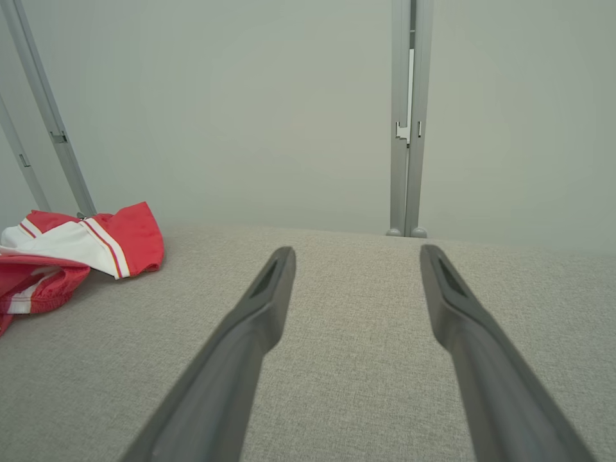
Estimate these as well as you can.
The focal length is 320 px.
The distance between the lens and pixel [230, 142] is 80.9 centimeters.
The Euclidean distance from pixel [598, 218] to pixel [197, 112] measures 94.1 centimeters.
The camera is separated from pixel [294, 170] by 78.7 centimeters.
The offset in depth of pixel [197, 112] relative to pixel [598, 218] is 20.6 centimeters.
Along the camera's viewing axis, pixel [355, 156] is 72.8 centimeters out.
The Euclidean distance from pixel [230, 142] to pixel [605, 294] measures 77.5 centimeters.
The estimated distance from pixel [276, 159] to pixel [355, 156] is 19.5 centimeters.
The extra depth of pixel [276, 159] over pixel [605, 294] is 50.9 centimeters.
